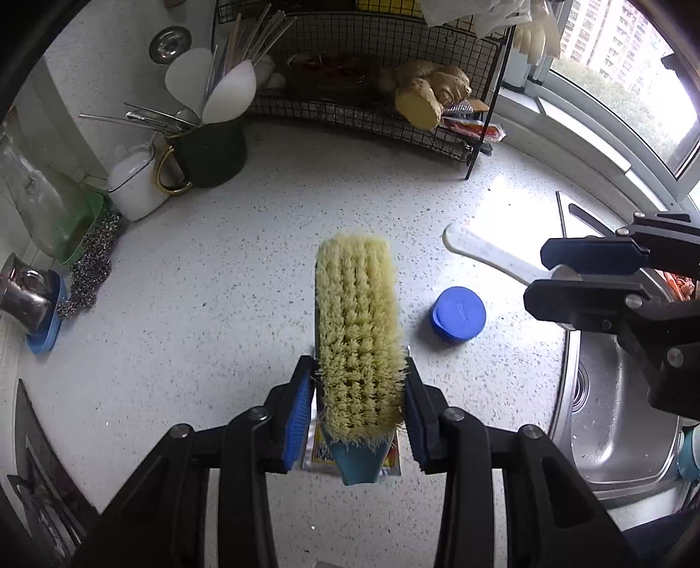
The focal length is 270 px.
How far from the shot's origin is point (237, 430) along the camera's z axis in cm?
6.6

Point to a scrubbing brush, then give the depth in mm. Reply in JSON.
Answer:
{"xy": [356, 332], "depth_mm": 97}

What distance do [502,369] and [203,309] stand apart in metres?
0.267

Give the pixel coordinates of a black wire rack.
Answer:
(372,117)

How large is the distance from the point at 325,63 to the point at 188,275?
0.320 meters

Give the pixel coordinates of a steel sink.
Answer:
[612, 414]

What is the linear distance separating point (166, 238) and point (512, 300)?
0.369m

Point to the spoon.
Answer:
(490,256)

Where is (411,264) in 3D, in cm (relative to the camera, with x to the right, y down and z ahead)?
(5.2, -2.5, 23.6)

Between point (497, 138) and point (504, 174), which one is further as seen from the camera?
point (504, 174)

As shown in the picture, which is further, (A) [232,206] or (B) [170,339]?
(A) [232,206]

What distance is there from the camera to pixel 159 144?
0.681 ft

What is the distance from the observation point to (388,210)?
10.26 inches

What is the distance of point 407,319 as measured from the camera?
0.707ft

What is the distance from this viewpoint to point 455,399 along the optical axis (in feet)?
0.619

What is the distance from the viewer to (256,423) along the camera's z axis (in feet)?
0.230

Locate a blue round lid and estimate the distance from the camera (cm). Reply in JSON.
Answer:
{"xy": [458, 313], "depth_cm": 19.7}

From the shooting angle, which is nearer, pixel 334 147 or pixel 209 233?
pixel 209 233

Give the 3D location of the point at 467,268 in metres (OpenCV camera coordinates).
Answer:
(0.107, -0.022, 0.236)

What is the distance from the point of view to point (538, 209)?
27.7 cm

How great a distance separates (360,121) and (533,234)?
24.8 cm

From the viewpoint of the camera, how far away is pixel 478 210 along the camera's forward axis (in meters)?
0.267
